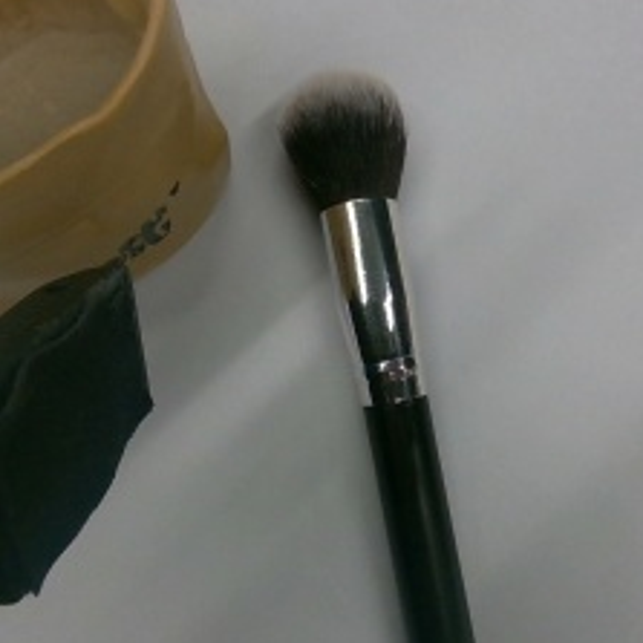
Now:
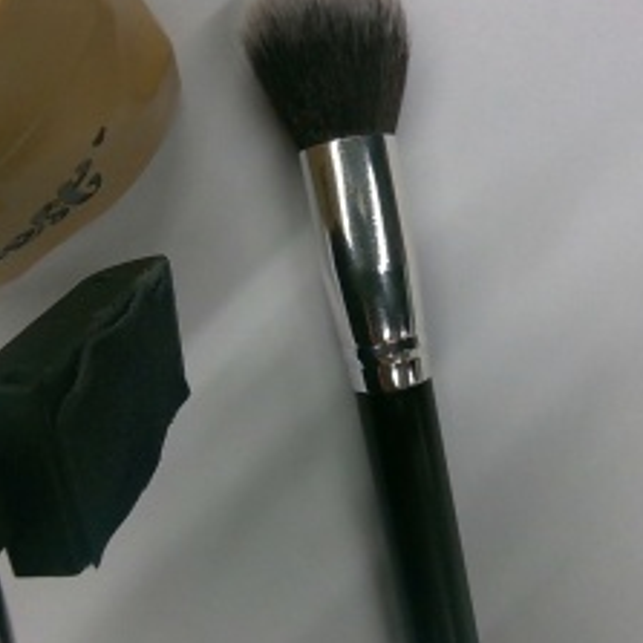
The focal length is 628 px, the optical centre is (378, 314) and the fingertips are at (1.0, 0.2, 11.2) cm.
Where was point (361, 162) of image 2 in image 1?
[368, 218]
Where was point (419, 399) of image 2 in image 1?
[417, 412]
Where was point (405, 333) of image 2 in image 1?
[403, 354]
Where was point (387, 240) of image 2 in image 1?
[389, 278]
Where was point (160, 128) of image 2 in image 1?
[216, 192]
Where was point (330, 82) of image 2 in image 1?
[345, 158]
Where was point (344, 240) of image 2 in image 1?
[354, 279]
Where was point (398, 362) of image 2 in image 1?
[398, 379]
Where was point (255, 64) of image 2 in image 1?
[289, 148]
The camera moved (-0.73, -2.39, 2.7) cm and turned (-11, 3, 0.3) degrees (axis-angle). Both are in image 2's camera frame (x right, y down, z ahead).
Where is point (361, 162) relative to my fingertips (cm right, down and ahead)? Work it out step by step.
Same point in image 1: (368, 218)
Lens distortion: small
Corrected for the turn = (368, 218) rotated by (11, -3, -0.3) degrees = (333, 89)
Shift in y = 89 - 162 = -73 px
Pixels from centre = 89 - 314 = -225 px
Depth = (focal length × move down - pixels from centre × move ahead) / shift = (628 × (-2.39) - (-225) × 2.7) / (-73) = (-1500.92 - (-607.5)) / (-73) = -893.42 / (-73) = 12.2 cm
Right of the camera = (x - centre x) × depth / focal length = (361 - 378) × 12.2 / 628 = -0.3 cm
Down from the camera = (y - centre y) × depth / focal length = (162 - 314) × 12.2 / 628 = -3.0 cm
From the fingertips = (right, down, depth) - fingertips = (-0.3, -3.0, 12.2) - (1.0, 0.2, 11.2) = (-1.3, -3.2, 1.0) cm
Between the fingers? no
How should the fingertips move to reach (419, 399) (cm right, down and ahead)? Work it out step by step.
Same point in image 1: (417, 412)
Lens distortion: small
Corrected for the turn = (417, 412) rotated by (11, -3, -0.3) degrees = (384, 290)
Shift in y = 290 - 399 = -109 px
Pixels from centre = 290 - 314 = -24 px
Depth = (focal length × move down - pixels from centre × move ahead) / shift = (628 × (-2.39) - (-24) × 2.7) / (-109) = (-1500.92 - (-64.8)) / (-109) = -1436.12 / (-109) = 13.2 cm
Right of the camera = (x - centre x) × depth / focal length = (419 - 378) × 13.2 / 628 = 0.9 cm
Down from the camera = (y - centre y) × depth / focal length = (399 - 314) × 13.2 / 628 = 1.8 cm
From the fingertips = (right, down, depth) - fingertips = (0.9, 1.8, 13.2) - (1.0, 0.2, 11.2) = (-0.1, 1.6, 2.0) cm
Between the fingers? no
